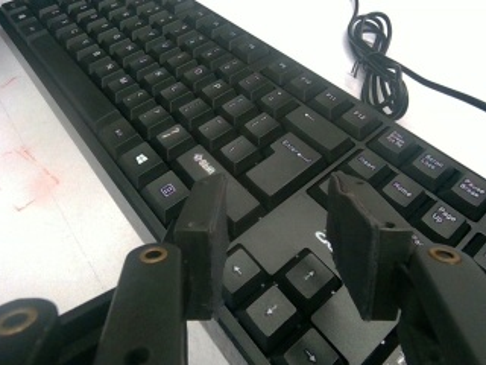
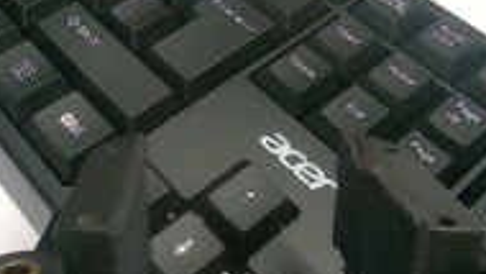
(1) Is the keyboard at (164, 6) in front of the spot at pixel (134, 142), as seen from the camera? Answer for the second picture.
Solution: no
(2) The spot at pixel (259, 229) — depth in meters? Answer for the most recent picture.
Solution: 0.126
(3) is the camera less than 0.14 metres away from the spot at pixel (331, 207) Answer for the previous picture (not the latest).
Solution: yes
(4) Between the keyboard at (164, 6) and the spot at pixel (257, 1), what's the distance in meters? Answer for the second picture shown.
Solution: 0.028
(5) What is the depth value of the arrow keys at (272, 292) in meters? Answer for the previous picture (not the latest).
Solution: 0.119
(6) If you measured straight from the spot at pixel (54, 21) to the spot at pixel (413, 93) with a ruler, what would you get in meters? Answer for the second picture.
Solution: 0.101
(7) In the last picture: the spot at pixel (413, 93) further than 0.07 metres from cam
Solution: yes
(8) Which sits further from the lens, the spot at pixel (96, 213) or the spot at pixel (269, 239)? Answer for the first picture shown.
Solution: spot at pixel (96, 213)
